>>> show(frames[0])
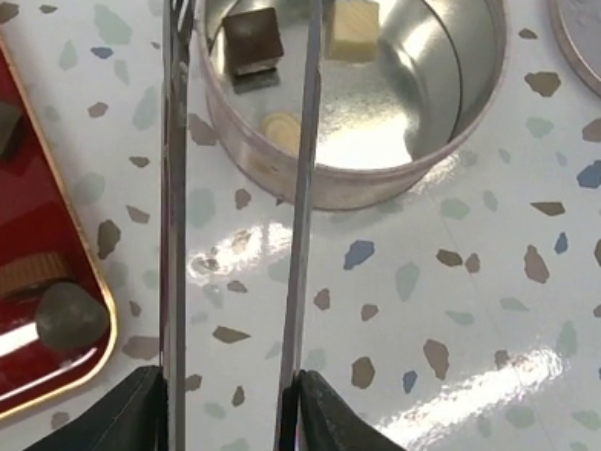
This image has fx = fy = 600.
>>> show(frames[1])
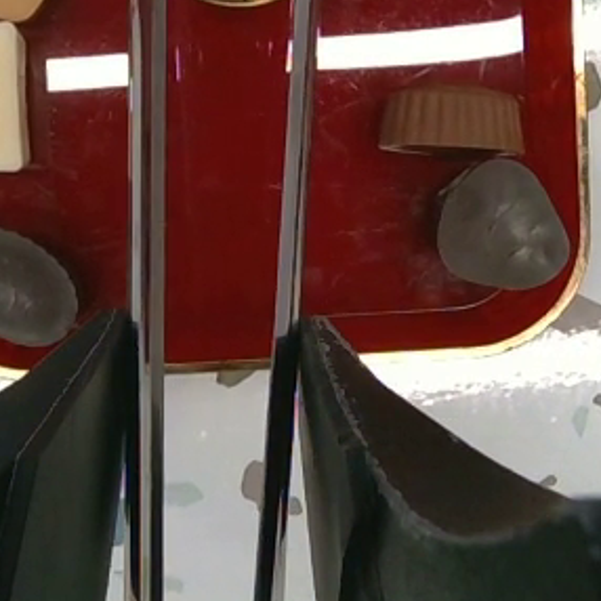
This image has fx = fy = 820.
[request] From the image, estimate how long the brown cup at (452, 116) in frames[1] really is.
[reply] 3.3 centimeters
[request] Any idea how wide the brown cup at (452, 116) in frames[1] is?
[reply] 1.6 centimeters
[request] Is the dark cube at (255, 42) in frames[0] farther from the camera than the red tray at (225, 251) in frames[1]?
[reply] yes
